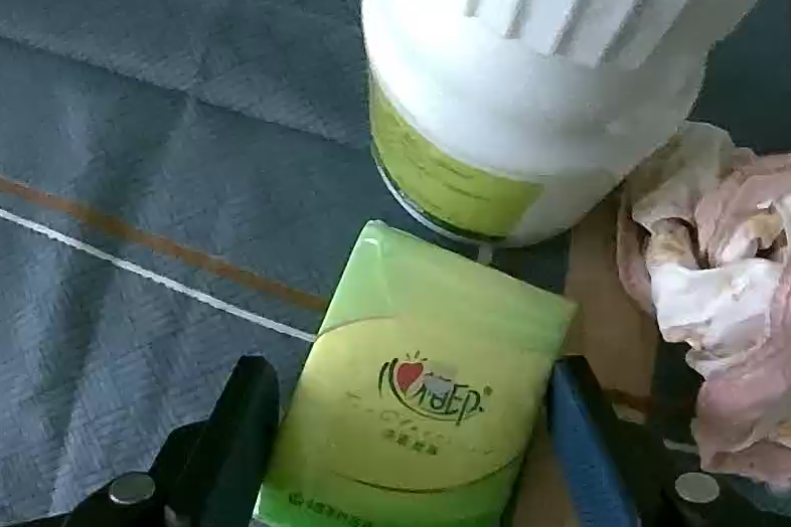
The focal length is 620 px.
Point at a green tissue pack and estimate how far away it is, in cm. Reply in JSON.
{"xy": [418, 412], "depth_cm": 11.0}
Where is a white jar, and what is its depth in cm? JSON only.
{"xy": [551, 5], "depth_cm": 5.8}
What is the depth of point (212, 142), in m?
0.145
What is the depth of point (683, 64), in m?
0.070
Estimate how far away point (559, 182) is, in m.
0.093
